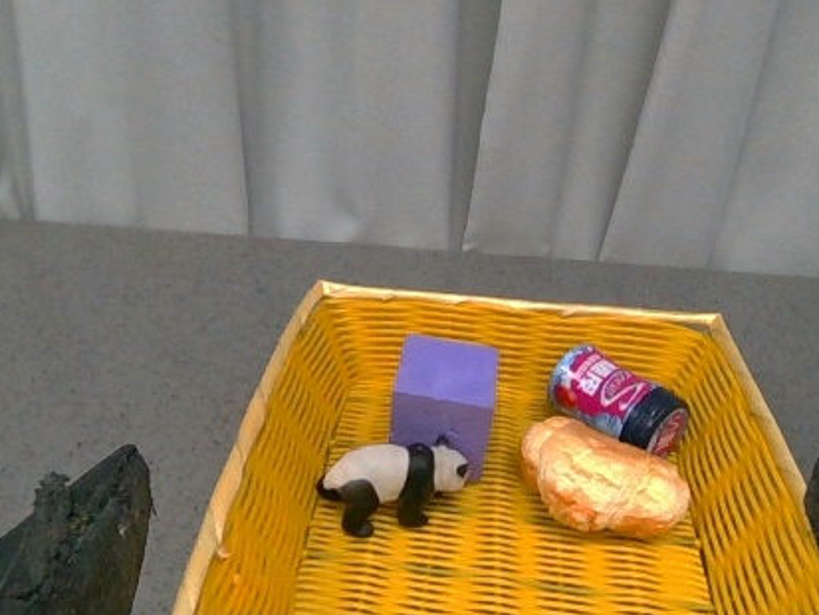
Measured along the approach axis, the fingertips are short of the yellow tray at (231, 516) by 19.9 cm.
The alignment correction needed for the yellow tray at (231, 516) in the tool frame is 8.8 cm left and 19.6 cm down.
